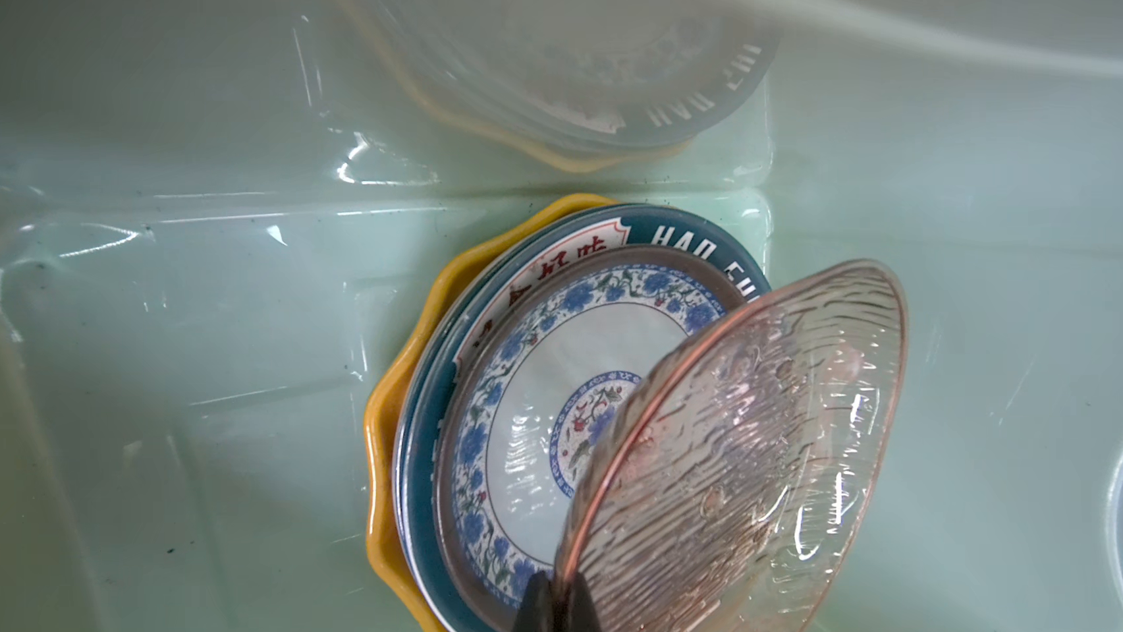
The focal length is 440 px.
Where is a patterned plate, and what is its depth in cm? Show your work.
Location: (566, 358)
Endpoints: (445, 558), (668, 248)
Span in the image = sqrt((668 - 445)^2 + (558 - 248)^2) = 382 px
Actual span ≈ 13.0 cm
Depth = focal length * actual span / span in the image = 440 * 13.0 / 382 = 15.0 cm
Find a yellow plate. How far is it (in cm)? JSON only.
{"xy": [386, 555], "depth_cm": 15.5}
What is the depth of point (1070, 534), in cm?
16.7
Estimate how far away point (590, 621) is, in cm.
7.6
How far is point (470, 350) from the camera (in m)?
0.142
